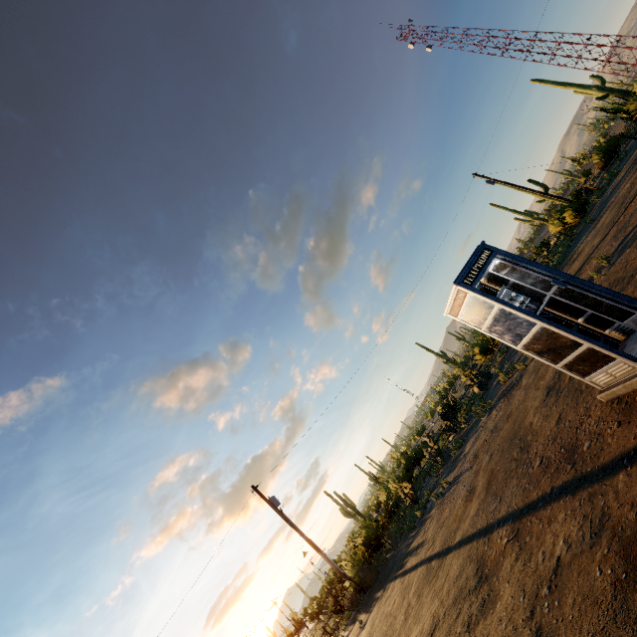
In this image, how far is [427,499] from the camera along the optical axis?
47.4ft

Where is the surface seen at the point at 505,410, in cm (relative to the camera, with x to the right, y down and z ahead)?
(645, 318, 1101)

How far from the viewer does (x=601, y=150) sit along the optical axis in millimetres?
25578

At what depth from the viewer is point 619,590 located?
282 cm

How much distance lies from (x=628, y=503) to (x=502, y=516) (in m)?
3.27

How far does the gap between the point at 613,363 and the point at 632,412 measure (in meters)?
0.64

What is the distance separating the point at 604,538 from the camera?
3.33 meters

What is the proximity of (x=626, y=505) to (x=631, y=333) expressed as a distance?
2.87 metres

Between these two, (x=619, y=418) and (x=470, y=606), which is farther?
(x=470, y=606)

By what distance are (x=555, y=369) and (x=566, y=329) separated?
4.81 metres

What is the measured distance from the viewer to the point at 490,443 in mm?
10391

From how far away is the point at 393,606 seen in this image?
958 cm

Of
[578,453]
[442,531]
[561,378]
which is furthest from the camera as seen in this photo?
[442,531]

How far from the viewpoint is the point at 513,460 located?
7.36 m

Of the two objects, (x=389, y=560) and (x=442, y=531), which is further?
(x=389, y=560)

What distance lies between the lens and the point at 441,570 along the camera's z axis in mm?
7484

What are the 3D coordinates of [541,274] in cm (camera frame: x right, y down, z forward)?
(343, -68, 489)

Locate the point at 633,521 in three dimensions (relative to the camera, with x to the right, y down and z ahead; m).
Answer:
(3.09, 1.99, 3.12)

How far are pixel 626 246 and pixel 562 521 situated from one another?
8.15 metres

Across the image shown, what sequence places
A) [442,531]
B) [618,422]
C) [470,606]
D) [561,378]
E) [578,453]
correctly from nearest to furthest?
1. [618,422]
2. [578,453]
3. [470,606]
4. [561,378]
5. [442,531]

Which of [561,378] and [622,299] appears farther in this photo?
[561,378]

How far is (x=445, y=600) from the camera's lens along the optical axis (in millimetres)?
6211

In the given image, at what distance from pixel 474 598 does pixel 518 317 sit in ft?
15.2
